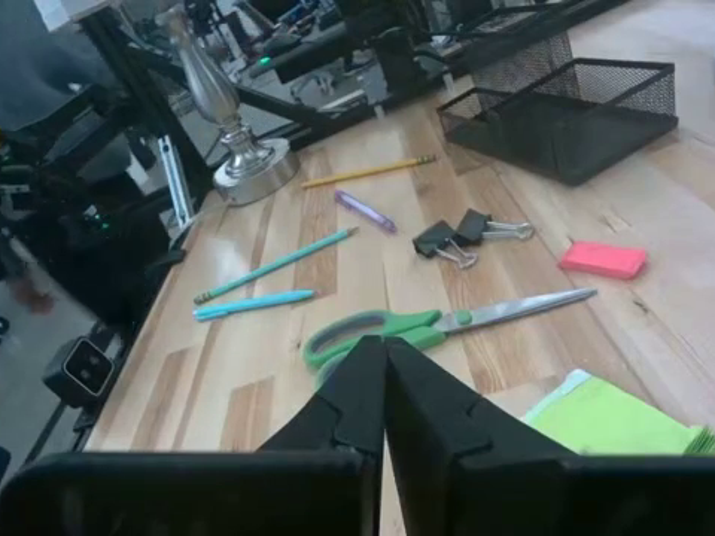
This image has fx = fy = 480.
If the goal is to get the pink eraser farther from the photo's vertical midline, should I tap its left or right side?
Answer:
left
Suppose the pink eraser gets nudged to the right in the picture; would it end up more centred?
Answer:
no
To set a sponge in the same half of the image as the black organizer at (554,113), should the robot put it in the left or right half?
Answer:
right
